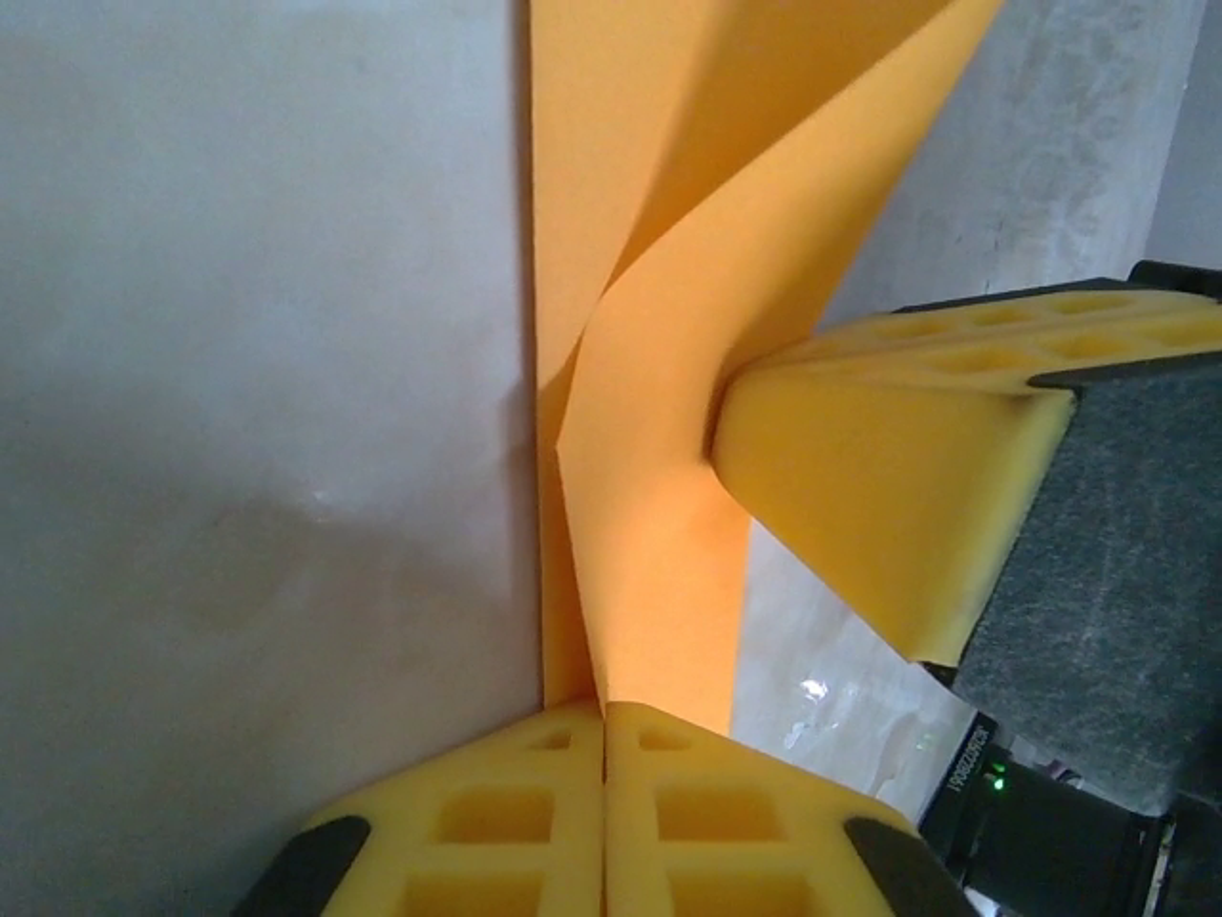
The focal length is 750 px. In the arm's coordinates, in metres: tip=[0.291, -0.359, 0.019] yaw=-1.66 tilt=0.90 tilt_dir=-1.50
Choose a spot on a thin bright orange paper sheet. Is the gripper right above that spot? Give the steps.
Thin bright orange paper sheet: at (722, 142)
Spot straight below the gripper: (580, 726)
Error right in the image: about 0.015 m
Error up in the image: about 0.070 m
Image right, in the arm's axes = (cos(yaw), sin(yaw)) = (cos(-1.66), sin(-1.66)) = (-0.089, -0.996)
Image up, in the arm's axes = (-sin(yaw), cos(yaw)) = (0.996, -0.089)
Move = error right * image right + error up * image up = 0.015 * (-0.089, -0.996) + 0.070 * (0.996, -0.089) = (0.068, -0.021) m
Goal = tip + move = (0.291, -0.359) + (0.068, -0.021) = (0.359, -0.380) m
Distance to move = sqrt(0.068^2 + (-0.021)^2) = 0.071 m
Lined up (within 0.02 m)? 0.071 >= 0.02, so no
